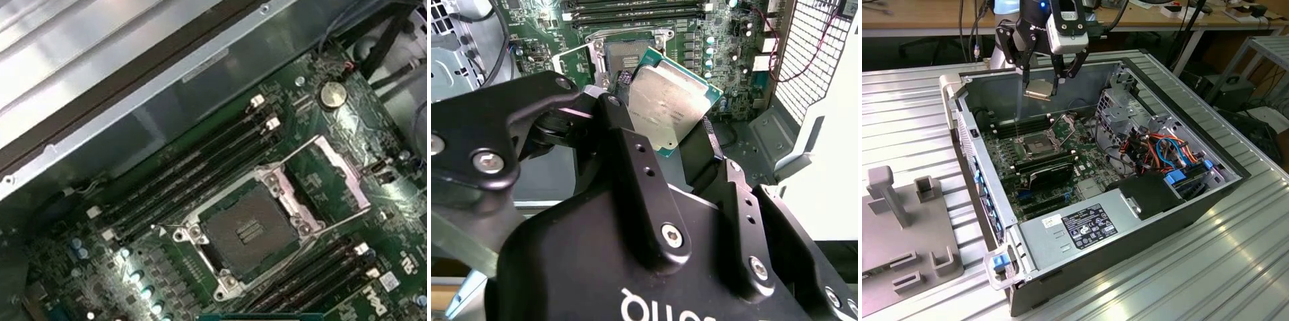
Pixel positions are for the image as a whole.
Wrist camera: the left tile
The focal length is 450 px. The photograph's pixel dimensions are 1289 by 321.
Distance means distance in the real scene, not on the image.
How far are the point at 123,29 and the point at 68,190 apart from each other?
15.6 cm

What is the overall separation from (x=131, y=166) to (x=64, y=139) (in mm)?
148

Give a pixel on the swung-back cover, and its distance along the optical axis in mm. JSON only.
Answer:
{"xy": [345, 175], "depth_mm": 295}

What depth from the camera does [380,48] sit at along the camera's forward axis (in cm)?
36.6

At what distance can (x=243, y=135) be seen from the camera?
0.350 m

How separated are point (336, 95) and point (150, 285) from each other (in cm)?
20.4

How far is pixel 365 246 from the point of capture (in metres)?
0.321

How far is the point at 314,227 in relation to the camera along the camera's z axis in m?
0.329

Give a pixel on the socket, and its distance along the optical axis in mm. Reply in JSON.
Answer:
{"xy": [246, 230], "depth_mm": 340}

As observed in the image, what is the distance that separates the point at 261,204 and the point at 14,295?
0.595ft

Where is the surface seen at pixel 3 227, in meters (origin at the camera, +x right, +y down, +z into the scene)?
(-0.130, 0.042, 0.279)

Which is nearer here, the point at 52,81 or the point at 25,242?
the point at 25,242

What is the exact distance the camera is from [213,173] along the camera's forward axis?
1.140 feet

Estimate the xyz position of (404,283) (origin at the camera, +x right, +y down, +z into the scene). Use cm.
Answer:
(14.9, 9.5, 33.5)

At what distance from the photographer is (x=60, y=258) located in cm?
34.4

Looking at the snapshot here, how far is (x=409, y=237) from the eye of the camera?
1.113 ft

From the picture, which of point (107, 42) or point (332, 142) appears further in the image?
point (107, 42)

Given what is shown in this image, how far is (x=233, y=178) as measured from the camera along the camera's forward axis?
348 mm

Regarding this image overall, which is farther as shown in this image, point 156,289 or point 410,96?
point 410,96
